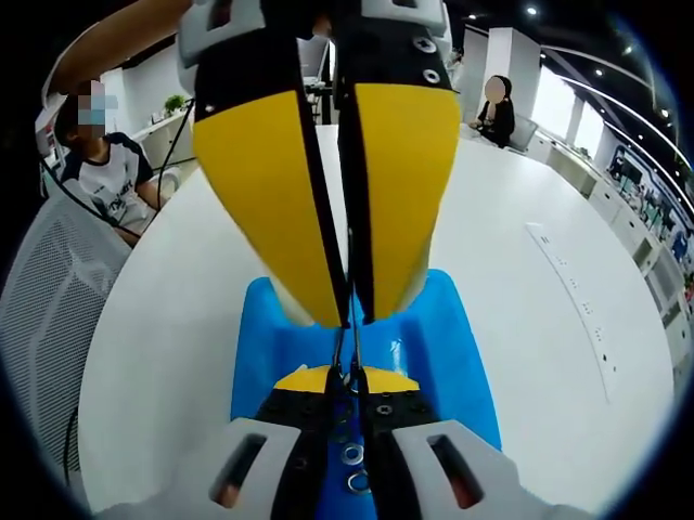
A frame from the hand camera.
Question: Tell me which of the spot at pixel [267, 337] and the spot at pixel [465, 360] sits nearer to the lens. Use a full sentence.
Answer: Of the spot at pixel [267, 337] and the spot at pixel [465, 360], the one in front from the camera's view is the spot at pixel [465, 360].

Question: Tell me which of the spot at pixel [162, 273] and the container at [455, 347] sits nearer to the lens. Use a full sentence.
Answer: Of the spot at pixel [162, 273] and the container at [455, 347], the one in front from the camera's view is the container at [455, 347].

Question: Tell me which of the spot at pixel [377, 414] and the spot at pixel [326, 160] sits nearer to the lens. Use a full sentence.
Answer: Of the spot at pixel [377, 414] and the spot at pixel [326, 160], the one in front from the camera's view is the spot at pixel [377, 414].

Question: Tell me which of the spot at pixel [274, 398] and the spot at pixel [454, 257] sits nearer to the lens. Use a full sentence.
Answer: Of the spot at pixel [274, 398] and the spot at pixel [454, 257], the one in front from the camera's view is the spot at pixel [274, 398].

